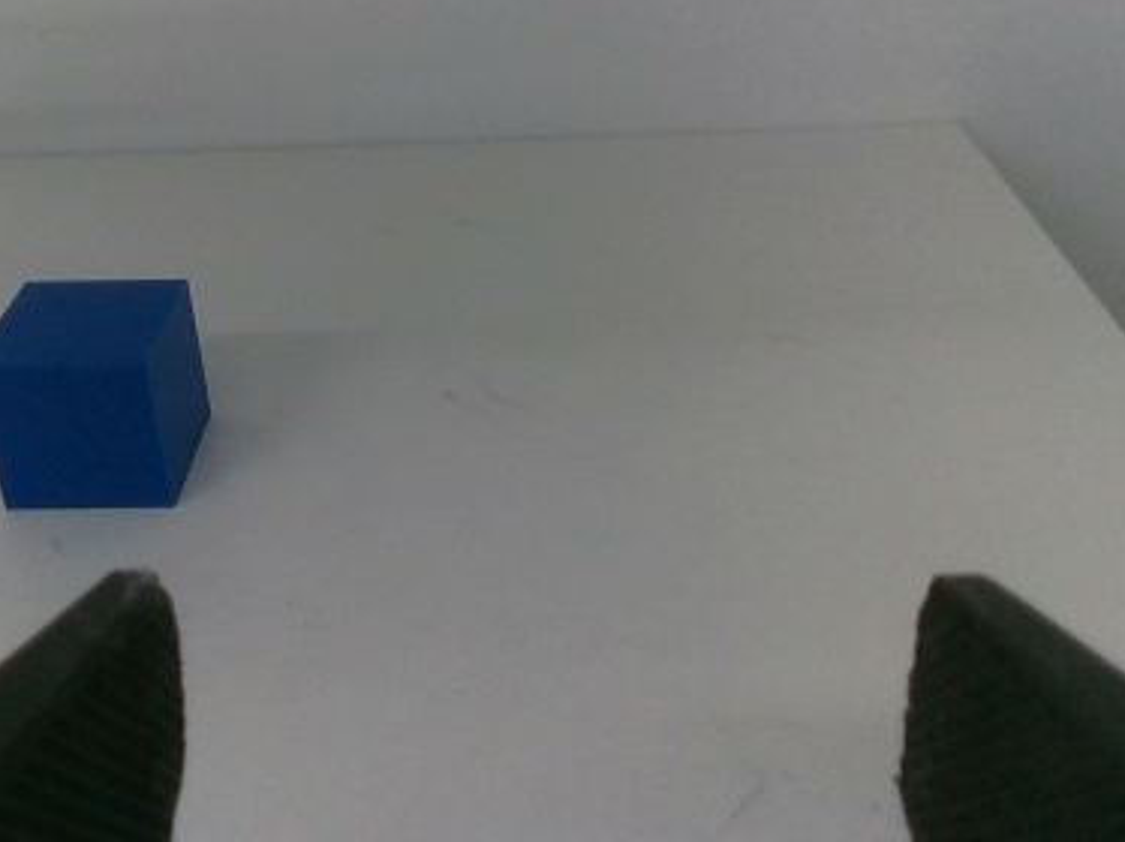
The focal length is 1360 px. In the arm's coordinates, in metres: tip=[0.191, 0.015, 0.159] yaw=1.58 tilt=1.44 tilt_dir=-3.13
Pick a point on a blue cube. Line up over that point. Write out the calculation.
Blue cube: at (91, 395)
Spot straight below the gripper: below the picture
Error right in the picture ≈ -0.119 m
Error up in the picture ≈ 0.241 m
Picture right, in the arm's axes = (cos(yaw), sin(yaw)) = (cos(1.58), sin(1.58)) = (-0.009, 1.000)
Picture up, in the arm's axes = (-sin(yaw), cos(yaw)) = (-1.000, -0.009)
Move = error right · picture right + error up · picture up = -0.119 · (-0.009, 1.000) + 0.241 · (-1.000, -0.009) = (-0.240, -0.121) m
Target = tip + move = (0.191, 0.015) + (-0.240, -0.121) = (-0.049, -0.106) m
Length of the move = √((-0.240)² + (-0.121)²) = 0.269 m
Lined up before the move (within 0.02 m)? 0.269 ≥ 0.02, so no
